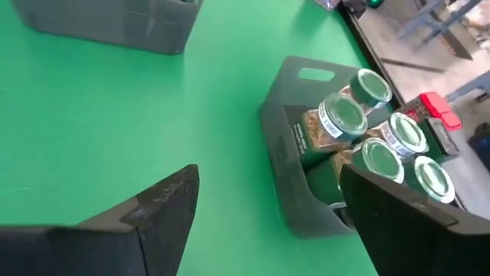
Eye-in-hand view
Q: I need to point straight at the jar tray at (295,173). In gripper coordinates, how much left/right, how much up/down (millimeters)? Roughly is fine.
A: right by 41 and down by 66
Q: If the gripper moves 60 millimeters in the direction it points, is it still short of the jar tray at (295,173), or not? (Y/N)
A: Y
